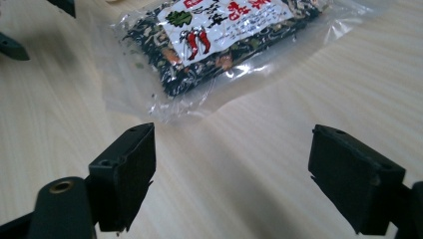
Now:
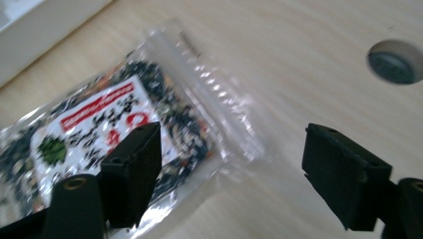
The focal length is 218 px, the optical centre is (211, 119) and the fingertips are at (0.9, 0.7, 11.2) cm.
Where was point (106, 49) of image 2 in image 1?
out of view
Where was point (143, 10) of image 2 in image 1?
out of view
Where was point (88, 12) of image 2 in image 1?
out of view
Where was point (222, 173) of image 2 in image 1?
[336, 22]
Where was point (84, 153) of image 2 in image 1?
[207, 17]
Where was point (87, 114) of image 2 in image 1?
out of view
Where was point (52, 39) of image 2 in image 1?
out of view
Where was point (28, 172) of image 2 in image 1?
[157, 32]
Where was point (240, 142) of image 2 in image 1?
[350, 3]
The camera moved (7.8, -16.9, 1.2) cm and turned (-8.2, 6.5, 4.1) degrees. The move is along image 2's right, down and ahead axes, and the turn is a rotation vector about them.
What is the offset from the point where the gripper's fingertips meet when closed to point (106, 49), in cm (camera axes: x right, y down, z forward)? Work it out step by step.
Match in image 1: out of view, so can't triangulate
Estimated depth ~ 25.0 cm
Right of the camera ~ -12.2 cm
Down from the camera ~ -8.1 cm
From the fingertips = (right, down, depth) - fingertips = (-12.2, -8.1, 25.0) - (0.9, 0.7, 11.2) = (-13.1, -8.8, 13.8) cm
Between the fingers? no
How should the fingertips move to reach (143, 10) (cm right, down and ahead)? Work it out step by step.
Match in image 1: out of view, so can't triangulate
Estimated depth ~ 26.3 cm
Right of the camera ~ -8.3 cm
Down from the camera ~ -13.3 cm
From the fingertips = (right, down, depth) - fingertips = (-8.3, -13.3, 26.3) - (0.9, 0.7, 11.2) = (-9.2, -14.0, 15.1) cm
Between the fingers? no
